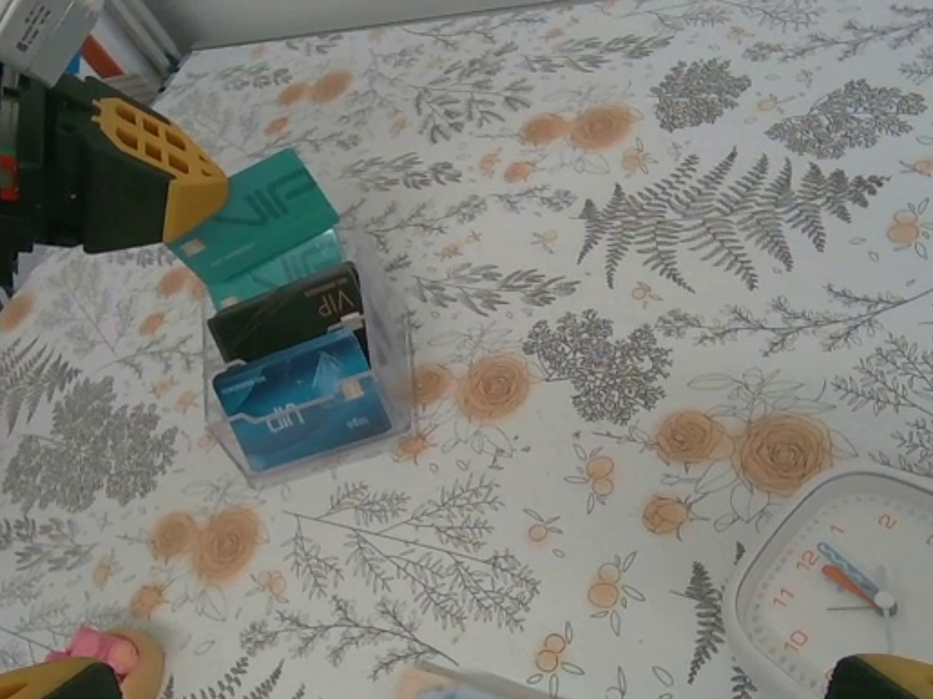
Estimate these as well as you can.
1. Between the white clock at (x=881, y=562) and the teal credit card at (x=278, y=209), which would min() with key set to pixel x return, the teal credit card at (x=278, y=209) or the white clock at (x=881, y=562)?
the teal credit card
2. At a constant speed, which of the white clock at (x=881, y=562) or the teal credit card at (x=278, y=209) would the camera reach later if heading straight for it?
the teal credit card
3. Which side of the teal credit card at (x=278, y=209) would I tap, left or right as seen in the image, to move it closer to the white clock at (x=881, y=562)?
left
